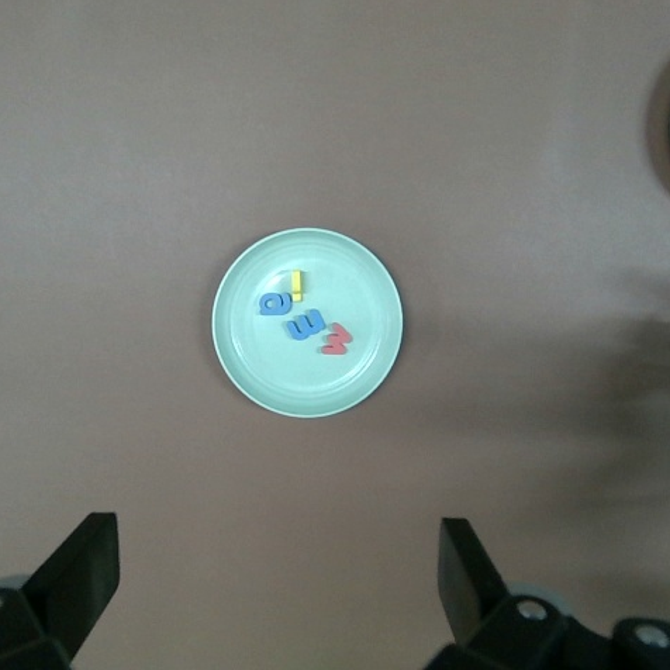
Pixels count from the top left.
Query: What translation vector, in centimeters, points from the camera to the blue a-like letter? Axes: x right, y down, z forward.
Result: [-4.2, -3.9, 58.5]
